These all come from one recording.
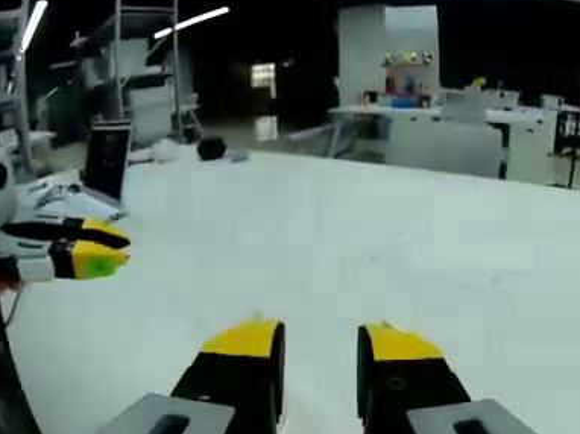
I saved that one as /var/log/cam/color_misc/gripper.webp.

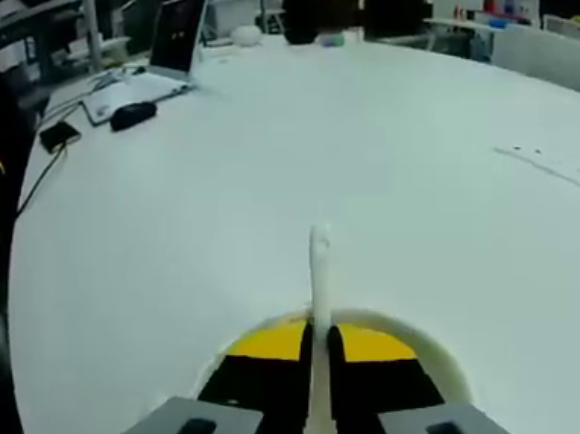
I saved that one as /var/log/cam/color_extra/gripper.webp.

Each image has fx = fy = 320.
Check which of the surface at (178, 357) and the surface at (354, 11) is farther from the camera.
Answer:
The surface at (354, 11)
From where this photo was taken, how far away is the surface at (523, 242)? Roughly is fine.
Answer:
23cm
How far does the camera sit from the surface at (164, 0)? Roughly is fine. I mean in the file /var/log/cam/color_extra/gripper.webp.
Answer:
78cm
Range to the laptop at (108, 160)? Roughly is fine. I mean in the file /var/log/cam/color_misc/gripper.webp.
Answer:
85cm
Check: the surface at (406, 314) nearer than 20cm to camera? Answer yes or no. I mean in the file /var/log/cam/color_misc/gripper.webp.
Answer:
No
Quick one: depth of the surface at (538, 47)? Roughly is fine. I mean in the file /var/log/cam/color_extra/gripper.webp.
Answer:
70cm
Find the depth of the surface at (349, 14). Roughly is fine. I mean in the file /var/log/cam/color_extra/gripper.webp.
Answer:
469cm
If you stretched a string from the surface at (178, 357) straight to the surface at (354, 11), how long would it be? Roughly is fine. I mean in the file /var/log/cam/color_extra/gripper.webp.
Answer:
587cm
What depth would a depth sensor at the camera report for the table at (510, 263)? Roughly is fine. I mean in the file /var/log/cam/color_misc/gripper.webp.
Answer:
48cm
